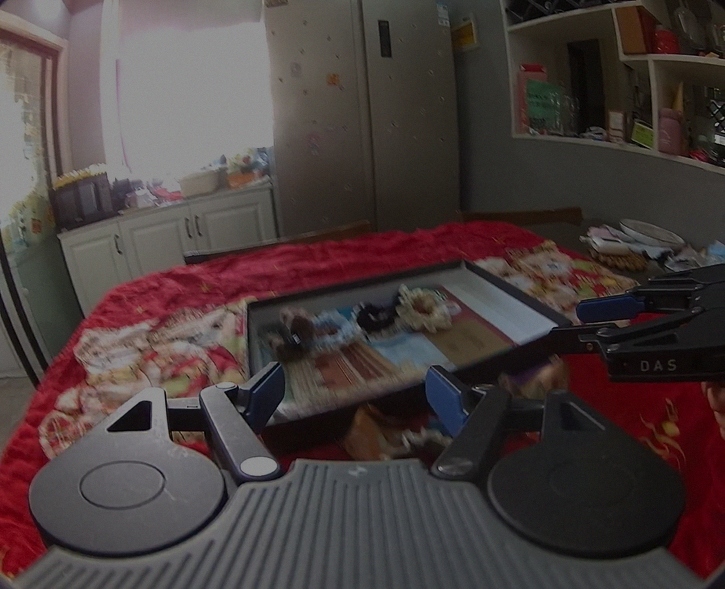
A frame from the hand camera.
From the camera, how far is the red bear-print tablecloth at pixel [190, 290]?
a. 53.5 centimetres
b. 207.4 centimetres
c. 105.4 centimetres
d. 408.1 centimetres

a.

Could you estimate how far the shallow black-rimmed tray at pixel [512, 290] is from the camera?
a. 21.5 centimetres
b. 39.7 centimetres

b.

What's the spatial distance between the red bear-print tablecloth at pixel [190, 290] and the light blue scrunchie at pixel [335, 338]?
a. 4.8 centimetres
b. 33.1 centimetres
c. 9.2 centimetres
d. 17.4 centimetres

b.

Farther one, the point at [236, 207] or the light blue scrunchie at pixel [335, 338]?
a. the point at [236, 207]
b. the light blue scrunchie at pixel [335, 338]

a.

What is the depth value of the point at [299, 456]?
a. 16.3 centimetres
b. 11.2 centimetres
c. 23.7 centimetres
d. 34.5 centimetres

c.

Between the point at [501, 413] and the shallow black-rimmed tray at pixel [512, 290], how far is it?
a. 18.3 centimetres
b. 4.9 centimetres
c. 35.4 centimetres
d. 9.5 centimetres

c.

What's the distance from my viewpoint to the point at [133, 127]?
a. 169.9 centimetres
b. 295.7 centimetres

a.

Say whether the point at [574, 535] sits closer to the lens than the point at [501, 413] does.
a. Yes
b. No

a.

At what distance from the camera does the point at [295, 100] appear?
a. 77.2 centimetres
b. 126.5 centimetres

b.

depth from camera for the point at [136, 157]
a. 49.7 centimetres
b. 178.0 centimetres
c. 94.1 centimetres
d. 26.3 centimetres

b.

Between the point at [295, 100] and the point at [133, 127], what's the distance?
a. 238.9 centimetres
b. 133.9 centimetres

b.

